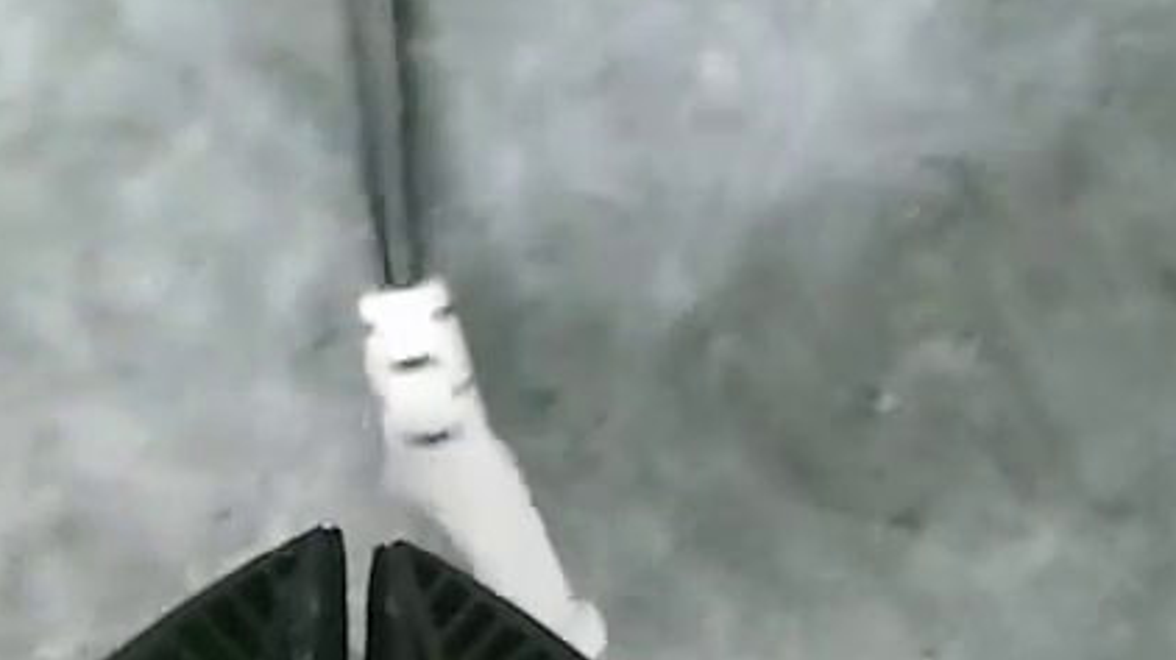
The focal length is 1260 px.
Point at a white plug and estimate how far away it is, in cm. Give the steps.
Pixel: (450, 469)
Opposite edges: (417, 506), (515, 460)
Size in the image = √((515 − 417)² + (506 − 460)²) = 108 px
Physical size ≈ 1.2 cm
Depth = focal length × physical size / size in the image = 1260 × 1.2 / 108 = 14.0 cm
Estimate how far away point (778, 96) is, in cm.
11.8
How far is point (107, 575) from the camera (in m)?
0.139
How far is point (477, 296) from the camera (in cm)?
12.6
